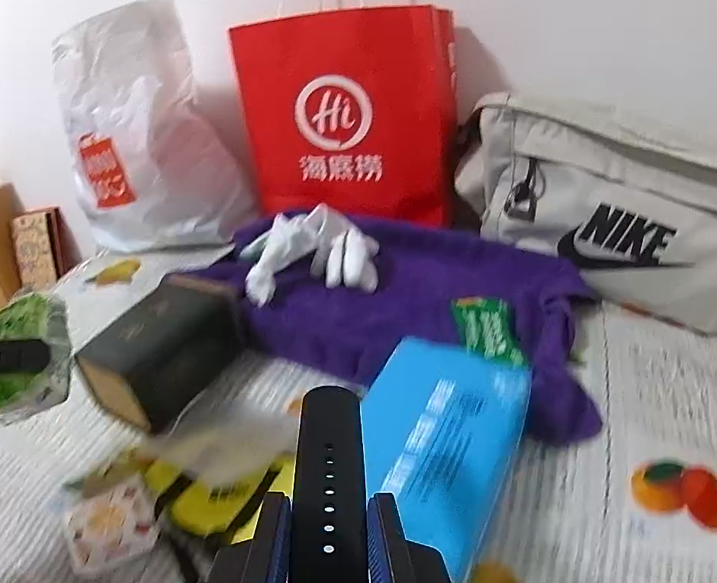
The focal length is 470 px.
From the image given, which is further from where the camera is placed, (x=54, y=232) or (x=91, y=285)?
(x=54, y=232)

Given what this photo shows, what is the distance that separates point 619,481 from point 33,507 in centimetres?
41.3

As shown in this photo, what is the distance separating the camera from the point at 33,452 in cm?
30.3

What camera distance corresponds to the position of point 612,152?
395 mm

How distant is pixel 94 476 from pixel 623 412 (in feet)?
1.307

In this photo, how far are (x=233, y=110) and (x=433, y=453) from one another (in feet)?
1.957

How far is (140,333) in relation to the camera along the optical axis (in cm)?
32.2

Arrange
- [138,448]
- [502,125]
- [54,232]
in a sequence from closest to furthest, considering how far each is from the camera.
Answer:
[138,448] → [502,125] → [54,232]

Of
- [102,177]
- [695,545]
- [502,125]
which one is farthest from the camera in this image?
[102,177]

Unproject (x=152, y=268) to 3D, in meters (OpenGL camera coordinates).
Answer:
(-0.257, 0.036, -0.554)

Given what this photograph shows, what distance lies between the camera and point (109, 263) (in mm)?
586

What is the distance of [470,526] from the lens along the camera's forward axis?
185 mm

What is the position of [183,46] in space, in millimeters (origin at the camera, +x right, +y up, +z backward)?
(-198, 306, -484)

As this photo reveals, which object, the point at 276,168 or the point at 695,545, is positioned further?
the point at 276,168

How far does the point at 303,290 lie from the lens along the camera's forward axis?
0.465 m

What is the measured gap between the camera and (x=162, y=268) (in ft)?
1.813

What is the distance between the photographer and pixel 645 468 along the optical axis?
261mm

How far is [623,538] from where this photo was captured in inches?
8.67

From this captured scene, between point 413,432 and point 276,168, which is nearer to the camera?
point 413,432

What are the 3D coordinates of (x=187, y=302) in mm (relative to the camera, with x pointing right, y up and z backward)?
(-134, -6, -353)

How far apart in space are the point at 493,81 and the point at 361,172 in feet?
0.698

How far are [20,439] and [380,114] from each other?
1.548 ft

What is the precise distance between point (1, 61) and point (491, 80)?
93.3cm
